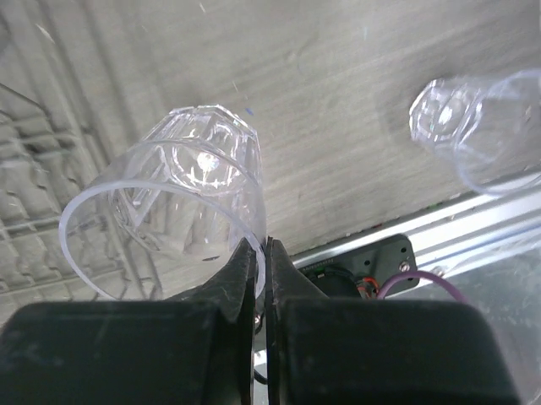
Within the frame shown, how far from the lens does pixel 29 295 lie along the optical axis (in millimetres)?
352

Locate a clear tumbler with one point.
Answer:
(182,202)

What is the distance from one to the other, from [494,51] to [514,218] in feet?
0.574

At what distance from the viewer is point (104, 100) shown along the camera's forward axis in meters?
0.278

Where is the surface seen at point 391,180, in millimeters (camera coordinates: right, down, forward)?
(123, -26, 324)

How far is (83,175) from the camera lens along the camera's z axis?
0.303m

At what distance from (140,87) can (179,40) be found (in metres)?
0.050

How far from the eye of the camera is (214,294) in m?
0.084

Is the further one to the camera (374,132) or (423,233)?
(423,233)

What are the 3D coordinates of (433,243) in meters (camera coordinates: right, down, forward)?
(0.180, 0.040, 0.356)

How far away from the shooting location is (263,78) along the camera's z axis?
278mm

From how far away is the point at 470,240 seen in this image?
0.357 m

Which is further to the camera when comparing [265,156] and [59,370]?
[265,156]

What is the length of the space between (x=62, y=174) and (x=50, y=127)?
0.139ft

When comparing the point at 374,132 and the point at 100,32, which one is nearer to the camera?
the point at 100,32

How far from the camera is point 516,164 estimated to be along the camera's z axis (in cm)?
32.4

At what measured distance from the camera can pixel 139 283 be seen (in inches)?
13.98
